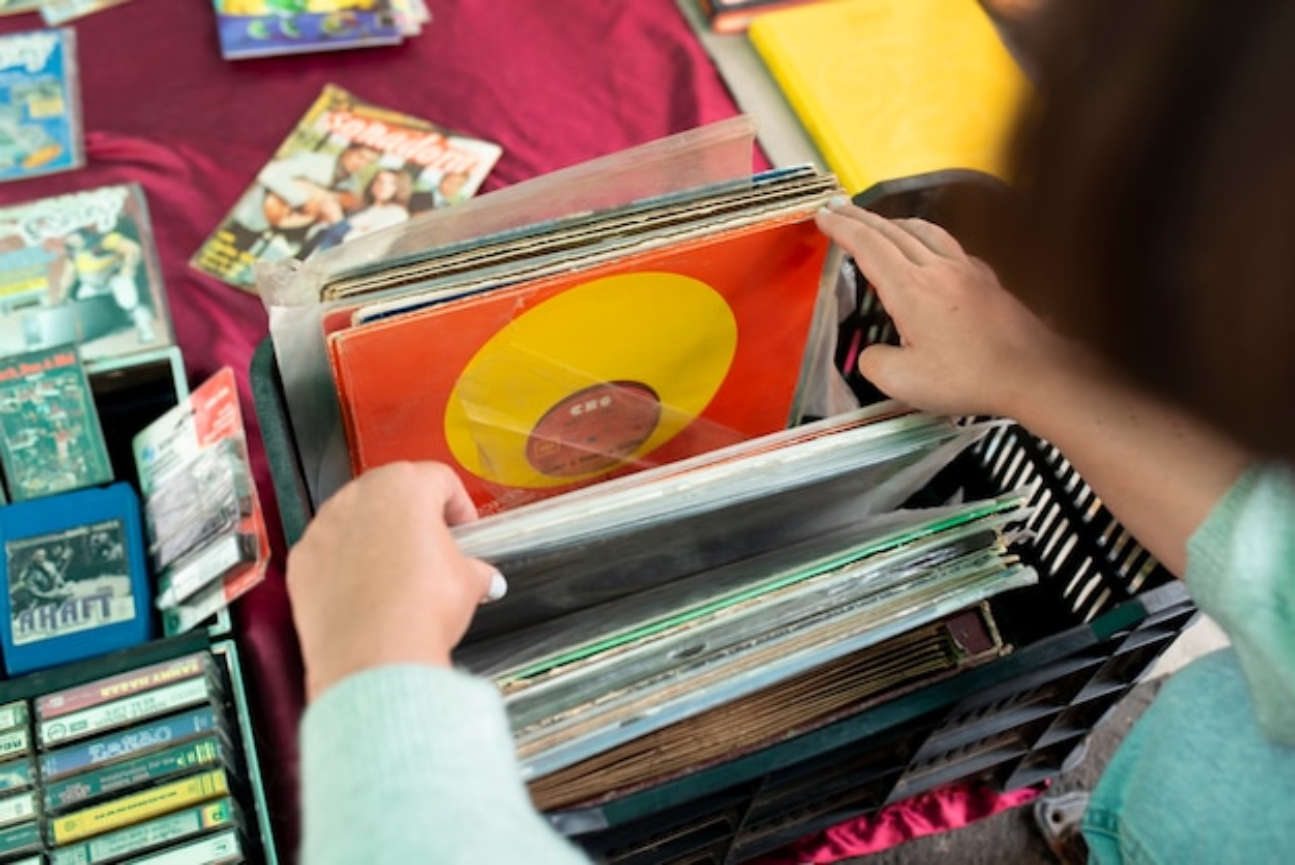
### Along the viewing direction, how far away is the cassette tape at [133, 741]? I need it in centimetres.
101.4 centimetres

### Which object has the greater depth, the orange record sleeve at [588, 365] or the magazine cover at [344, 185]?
the magazine cover

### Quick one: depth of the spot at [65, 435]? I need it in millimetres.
1125 millimetres

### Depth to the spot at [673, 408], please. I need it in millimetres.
1057 millimetres

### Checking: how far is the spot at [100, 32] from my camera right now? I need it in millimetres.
1367 millimetres

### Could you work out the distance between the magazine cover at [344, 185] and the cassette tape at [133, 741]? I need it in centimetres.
48.8 centimetres

